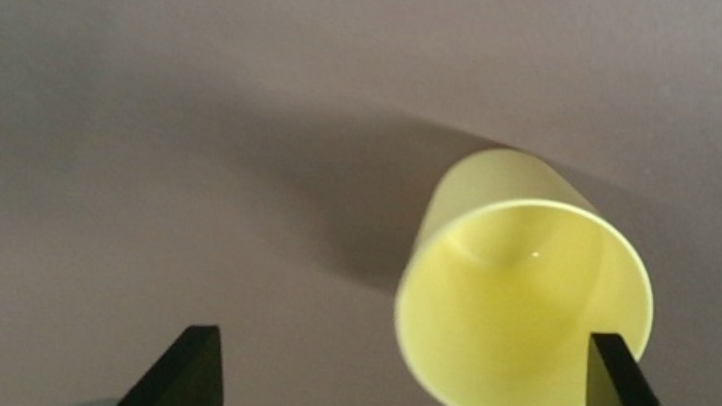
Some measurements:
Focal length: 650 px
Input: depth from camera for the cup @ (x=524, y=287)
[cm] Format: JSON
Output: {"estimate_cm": 26.4}
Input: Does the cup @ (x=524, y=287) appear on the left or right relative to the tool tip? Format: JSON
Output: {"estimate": "right"}
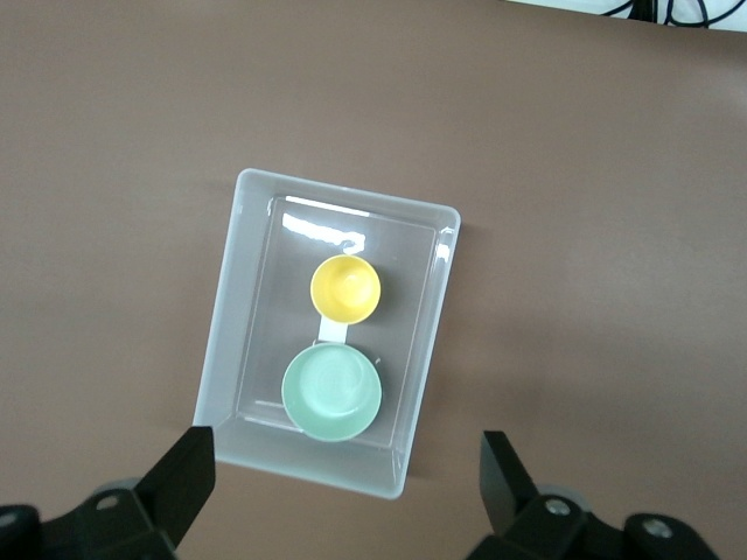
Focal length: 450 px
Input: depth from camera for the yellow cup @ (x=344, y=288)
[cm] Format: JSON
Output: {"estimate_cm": 54.3}
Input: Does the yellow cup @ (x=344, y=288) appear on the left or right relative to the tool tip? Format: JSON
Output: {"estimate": "left"}
